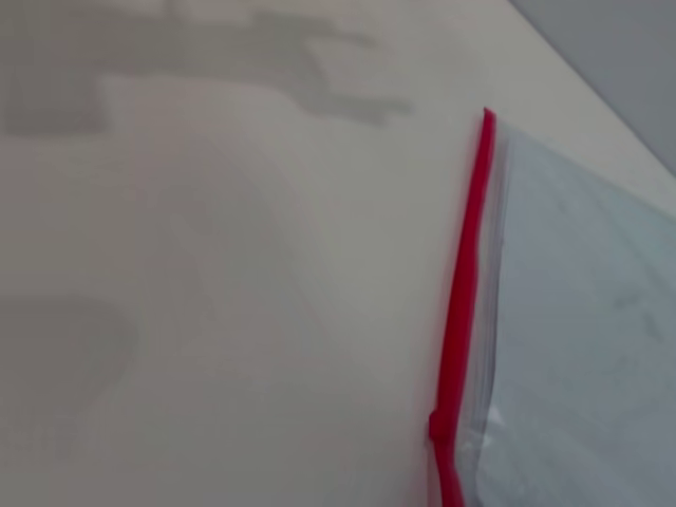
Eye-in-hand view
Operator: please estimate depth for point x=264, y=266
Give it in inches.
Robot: 10.6
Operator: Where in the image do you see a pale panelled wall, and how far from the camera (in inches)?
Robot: Not visible.
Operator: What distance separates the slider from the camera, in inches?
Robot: 9.9
